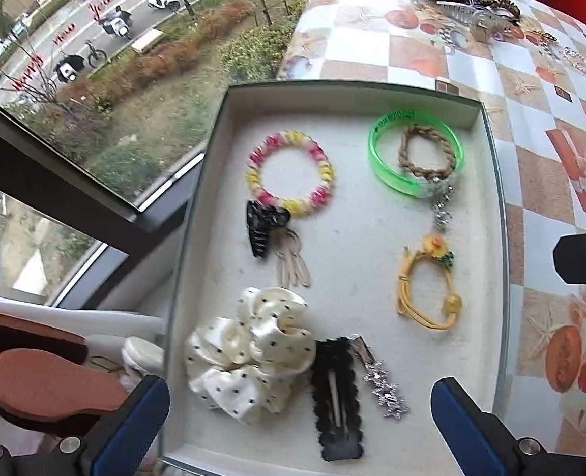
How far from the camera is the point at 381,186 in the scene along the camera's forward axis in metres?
0.226

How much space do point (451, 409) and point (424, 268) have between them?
0.129 metres

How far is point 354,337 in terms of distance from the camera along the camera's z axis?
19.3 cm

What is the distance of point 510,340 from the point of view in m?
0.178

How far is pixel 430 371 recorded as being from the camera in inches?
7.03

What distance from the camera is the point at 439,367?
17.9 centimetres

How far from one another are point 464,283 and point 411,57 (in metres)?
0.239

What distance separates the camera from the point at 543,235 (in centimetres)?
19.9

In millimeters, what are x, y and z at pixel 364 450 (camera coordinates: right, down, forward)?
(48, 138, 167)

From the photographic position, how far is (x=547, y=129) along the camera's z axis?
232 mm

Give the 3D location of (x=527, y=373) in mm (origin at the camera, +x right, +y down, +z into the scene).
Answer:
(174, 92, 167)

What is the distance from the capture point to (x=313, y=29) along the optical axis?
1.028ft

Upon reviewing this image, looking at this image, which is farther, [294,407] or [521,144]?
[521,144]

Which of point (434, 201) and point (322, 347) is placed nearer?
point (322, 347)

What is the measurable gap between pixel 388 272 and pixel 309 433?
0.396 feet

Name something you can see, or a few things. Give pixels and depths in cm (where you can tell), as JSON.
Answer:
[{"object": "silver star clip", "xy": [379, 377], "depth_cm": 18.0}, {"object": "small silver charm", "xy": [441, 205], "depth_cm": 21.3}, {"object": "tray", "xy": [496, 225], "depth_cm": 18.3}, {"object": "yellow cord bracelet", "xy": [428, 286]}, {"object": "black snap clip", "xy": [338, 398], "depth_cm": 17.9}, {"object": "cream polka-dot scrunchie", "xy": [250, 357]}]

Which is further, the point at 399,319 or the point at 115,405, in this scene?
the point at 115,405

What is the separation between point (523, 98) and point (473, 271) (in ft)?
0.725
